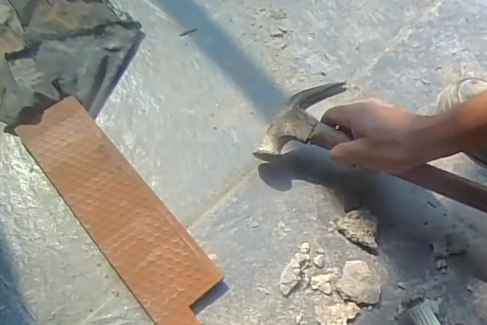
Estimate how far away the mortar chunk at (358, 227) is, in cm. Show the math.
Edge pixels: (334, 224), (377, 224)
True span ≈ 4.9 cm
Apparent span = 377 − 334 = 43 px
Focal length ≈ 430 px
Distance from the camera = focal length × true span ÷ apparent span = 430 × 4.9 ÷ 43 = 49.0 cm
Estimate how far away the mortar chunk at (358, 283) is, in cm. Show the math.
Edge pixels: (358, 260), (358, 305)
True span ≈ 4.8 cm
Apparent span = 305 − 260 = 45 px
Distance from the camera = focal length × true span ÷ apparent span = 430 × 4.8 ÷ 45 = 45.9 cm
